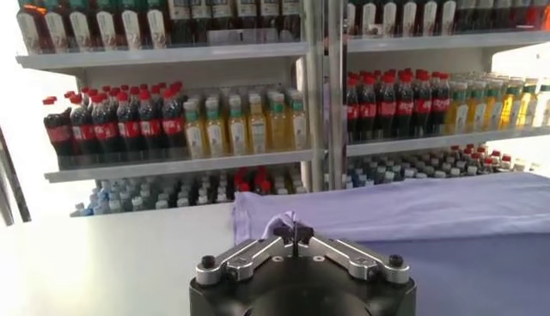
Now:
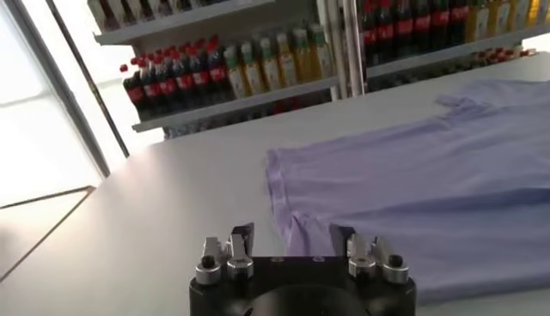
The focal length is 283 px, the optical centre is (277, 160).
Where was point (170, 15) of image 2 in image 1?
[125, 50]
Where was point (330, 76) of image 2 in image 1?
[304, 149]
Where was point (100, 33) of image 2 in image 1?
[26, 53]
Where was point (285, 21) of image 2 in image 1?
[261, 81]
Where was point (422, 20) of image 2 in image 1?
[405, 105]
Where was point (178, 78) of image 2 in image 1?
[120, 124]
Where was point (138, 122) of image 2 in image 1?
[56, 170]
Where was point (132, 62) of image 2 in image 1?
[66, 95]
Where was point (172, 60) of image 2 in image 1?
[118, 101]
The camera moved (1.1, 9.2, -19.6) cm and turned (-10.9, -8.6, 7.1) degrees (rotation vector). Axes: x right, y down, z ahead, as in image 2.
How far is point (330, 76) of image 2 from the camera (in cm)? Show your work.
Match in image 1: (304, 149)
Lens distortion: small
Without the rotation = (304, 149) rotated by (10.9, 8.6, -7.1) degrees = (344, 87)
Disparity in x = 344 - 330 = 14 px
Pixels from centre = 344 - 277 = 67 px
Depth = (focal length * move right - pixels from centre * move ahead) / disparity = (283 * 1.1 - 67 * (-19.6)) / 14 = (311.3 - (-1313.2)) / 14 = 1624.5 / 14 = 116.0 cm
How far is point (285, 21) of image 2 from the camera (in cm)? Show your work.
Match in image 1: (261, 81)
Lens distortion: small
Without the rotation = (261, 81) rotated by (10.9, 8.6, -7.1) degrees = (290, 19)
Disparity in x = 290 - 285 = 5 px, too small to triangulate
Depth by eye ≈ 136.7 cm
